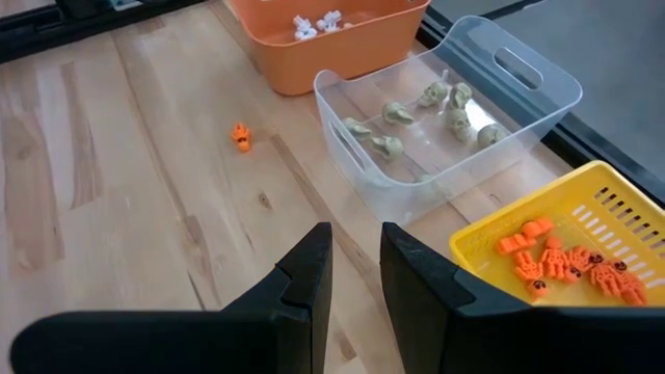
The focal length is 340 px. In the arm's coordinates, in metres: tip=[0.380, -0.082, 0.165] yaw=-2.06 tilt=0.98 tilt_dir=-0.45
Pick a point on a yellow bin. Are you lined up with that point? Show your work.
Yellow bin: at (613, 223)
Spot straight below the gripper: (358, 346)
Error right in the picture ≈ 0.206 m
Error up in the picture ≈ 0.083 m
Picture right, in the arm's axes = (cos(yaw), sin(yaw)) = (cos(-2.06), sin(-2.06)) = (-0.470, -0.883)
Picture up, in the arm's axes = (-sin(yaw), cos(yaw)) = (0.883, -0.470)
Move = error right × picture right + error up × picture up = 0.206 × (-0.470, -0.883) + 0.083 × (0.883, -0.470) = (-0.024, -0.221) m
New position = tip + move = (0.380, -0.082) + (-0.024, -0.221) = (0.356, -0.303) m
Distance to move = √((-0.024)² + (-0.221)²) = 0.222 m
Lined up (within 0.02 m)? 0.222 ≥ 0.02, so no
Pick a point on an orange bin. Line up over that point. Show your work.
Orange bin: at (342, 35)
Spot straight below the gripper: (358, 346)
Error right in the picture ≈ -0.004 m
Error up in the picture ≈ 0.265 m
Picture right, in the arm's axes = (cos(yaw), sin(yaw)) = (cos(-2.06), sin(-2.06)) = (-0.470, -0.883)
Picture up, in the arm's axes = (-sin(yaw), cos(yaw)) = (0.883, -0.470)
Move = error right × picture right + error up × picture up = -0.004 × (-0.470, -0.883) + 0.265 × (0.883, -0.470) = (0.236, -0.121) m
New position = tip + move = (0.380, -0.082) + (0.236, -0.121) = (0.616, -0.203) m
Distance to move = √(0.236² + (-0.121)²) = 0.265 m
Lined up before the move (within 0.02 m)? 0.265 ≥ 0.02, so no
